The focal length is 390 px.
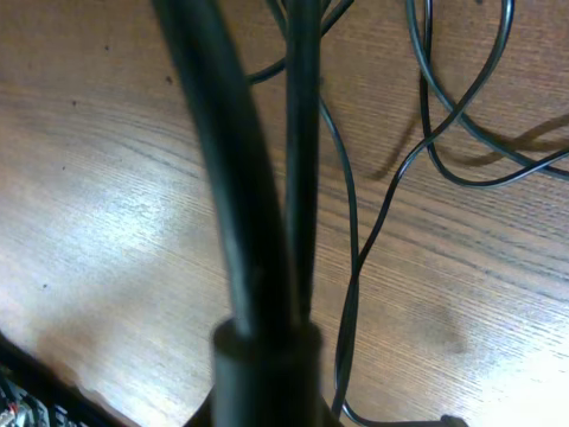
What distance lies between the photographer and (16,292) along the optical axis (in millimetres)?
442

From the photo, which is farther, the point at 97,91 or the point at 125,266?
the point at 125,266

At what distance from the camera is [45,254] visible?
38.8 centimetres

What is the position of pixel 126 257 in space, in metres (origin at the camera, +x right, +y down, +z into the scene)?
(-0.139, 0.039, 0.331)

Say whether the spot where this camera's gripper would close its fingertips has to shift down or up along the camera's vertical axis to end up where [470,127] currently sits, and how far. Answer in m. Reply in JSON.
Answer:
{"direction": "up", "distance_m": 0.076}

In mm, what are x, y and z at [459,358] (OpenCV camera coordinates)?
(101, 84, 225)

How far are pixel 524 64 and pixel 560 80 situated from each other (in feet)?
0.051

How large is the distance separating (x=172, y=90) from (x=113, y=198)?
114 millimetres

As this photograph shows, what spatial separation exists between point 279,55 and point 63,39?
0.187m

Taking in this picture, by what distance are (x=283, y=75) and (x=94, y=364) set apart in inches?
14.67

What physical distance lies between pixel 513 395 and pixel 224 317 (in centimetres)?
19.4

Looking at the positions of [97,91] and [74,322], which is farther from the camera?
[74,322]

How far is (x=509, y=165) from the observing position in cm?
18.6

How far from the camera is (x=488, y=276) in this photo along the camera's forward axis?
0.205m

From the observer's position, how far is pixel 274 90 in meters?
0.226

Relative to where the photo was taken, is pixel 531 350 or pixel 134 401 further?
pixel 134 401

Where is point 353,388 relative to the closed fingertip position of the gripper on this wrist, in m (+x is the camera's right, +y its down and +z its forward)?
(0.051, 0.085, 0.171)

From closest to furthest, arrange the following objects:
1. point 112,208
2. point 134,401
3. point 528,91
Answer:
point 528,91 < point 112,208 < point 134,401

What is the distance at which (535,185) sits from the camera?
18.4cm

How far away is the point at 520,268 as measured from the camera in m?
0.197

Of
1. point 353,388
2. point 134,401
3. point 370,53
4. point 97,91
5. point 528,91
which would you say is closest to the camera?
point 528,91

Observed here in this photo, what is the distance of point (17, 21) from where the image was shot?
30.4cm

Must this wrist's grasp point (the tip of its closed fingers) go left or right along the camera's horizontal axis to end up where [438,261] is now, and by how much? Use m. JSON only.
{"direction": "right", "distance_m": 0.088}

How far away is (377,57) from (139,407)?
399mm

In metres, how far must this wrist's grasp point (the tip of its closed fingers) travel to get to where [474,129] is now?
0.152

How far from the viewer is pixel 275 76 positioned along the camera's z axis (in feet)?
0.731

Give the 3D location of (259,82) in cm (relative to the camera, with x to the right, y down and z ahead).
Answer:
(-1.5, -7.8, 22.8)
